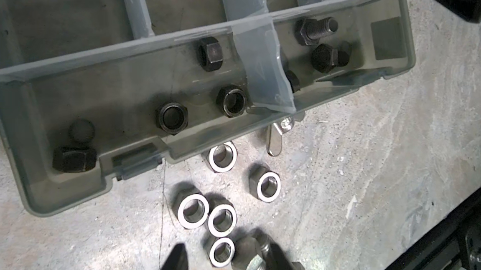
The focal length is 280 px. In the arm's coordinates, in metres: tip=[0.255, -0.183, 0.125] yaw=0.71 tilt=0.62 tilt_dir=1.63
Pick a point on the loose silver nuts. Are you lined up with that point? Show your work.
Loose silver nuts: at (222, 220)
Going straight down, the gripper lands at: (157, 173)
Error right in the image ~ 0.049 m
Error up in the image ~ -0.040 m
Image right, in the arm's axes = (cos(yaw), sin(yaw)) = (cos(0.71), sin(0.71)) = (0.758, 0.652)
Image up, in the arm's axes = (-sin(yaw), cos(yaw)) = (-0.652, 0.758)
Move = error right * image right + error up * image up = 0.049 * (0.758, 0.652) + (-0.040) * (-0.652, 0.758) = (0.063, 0.002) m
New position = tip + move = (0.255, -0.183) + (0.063, 0.002) = (0.318, -0.181) m
Length of the move = sqrt(0.063**2 + 0.002**2) = 0.063 m
Lined up (within 0.02 m)? 0.063 >= 0.02, so no
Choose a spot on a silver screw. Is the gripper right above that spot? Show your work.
Silver screw: at (255, 267)
Going straight down, the gripper lands at: (157, 173)
Error right in the image ~ 0.068 m
Error up in the image ~ -0.069 m
Image right, in the arm's axes = (cos(yaw), sin(yaw)) = (cos(0.71), sin(0.71)) = (0.758, 0.652)
Image up, in the arm's axes = (-sin(yaw), cos(yaw)) = (-0.652, 0.758)
Move = error right * image right + error up * image up = 0.068 * (0.758, 0.652) + (-0.069) * (-0.652, 0.758) = (0.097, -0.008) m
New position = tip + move = (0.255, -0.183) + (0.097, -0.008) = (0.352, -0.191) m
Length of the move = sqrt(0.097**2 + (-0.008)**2) = 0.097 m
Lined up (within 0.02 m)? 0.097 >= 0.02, so no
